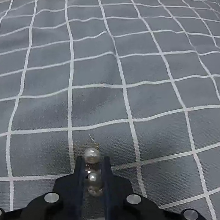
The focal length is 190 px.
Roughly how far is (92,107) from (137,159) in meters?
0.055

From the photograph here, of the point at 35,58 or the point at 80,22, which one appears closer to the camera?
the point at 35,58

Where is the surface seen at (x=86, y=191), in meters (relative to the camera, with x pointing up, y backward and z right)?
(-0.056, -0.117, -0.016)

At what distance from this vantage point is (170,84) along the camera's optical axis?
0.166 m

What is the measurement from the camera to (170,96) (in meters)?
0.159

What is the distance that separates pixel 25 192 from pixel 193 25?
0.275 m

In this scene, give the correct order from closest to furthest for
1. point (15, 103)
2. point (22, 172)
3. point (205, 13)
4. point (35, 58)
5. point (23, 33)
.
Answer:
1. point (22, 172)
2. point (15, 103)
3. point (35, 58)
4. point (23, 33)
5. point (205, 13)

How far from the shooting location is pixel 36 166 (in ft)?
0.403

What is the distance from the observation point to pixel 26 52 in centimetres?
18.1

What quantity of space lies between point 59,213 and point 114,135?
0.078m

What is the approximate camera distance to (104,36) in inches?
7.71

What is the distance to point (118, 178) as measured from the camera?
0.097m

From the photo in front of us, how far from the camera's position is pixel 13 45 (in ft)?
0.612

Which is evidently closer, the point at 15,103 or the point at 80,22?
the point at 15,103

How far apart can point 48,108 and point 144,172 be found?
0.297 feet

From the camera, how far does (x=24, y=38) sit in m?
0.192

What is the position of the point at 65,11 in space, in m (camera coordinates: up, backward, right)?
(0.135, -0.221, -0.057)
